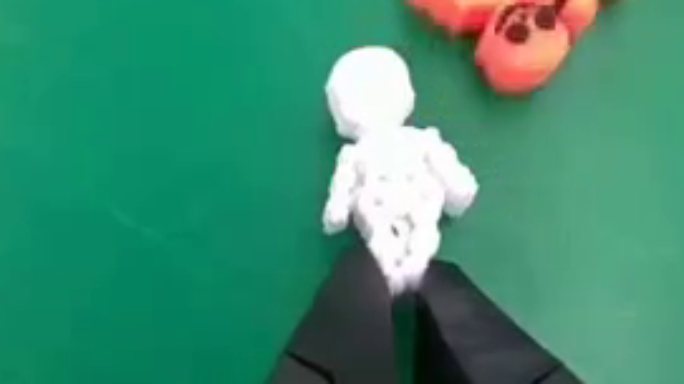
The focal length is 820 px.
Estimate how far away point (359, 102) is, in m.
0.121
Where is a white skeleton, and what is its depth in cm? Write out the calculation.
Location: (395, 170)
Opposite edges: (327, 201), (438, 133)
Apparent span = sqrt((438 - 327)^2 + (201 - 133)^2) = 130 px
True span ≈ 1.9 cm
Distance from the camera = focal length * true span / apparent span = 820 * 1.9 / 130 = 12.0 cm
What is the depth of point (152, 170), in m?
0.127
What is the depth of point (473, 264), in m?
0.121
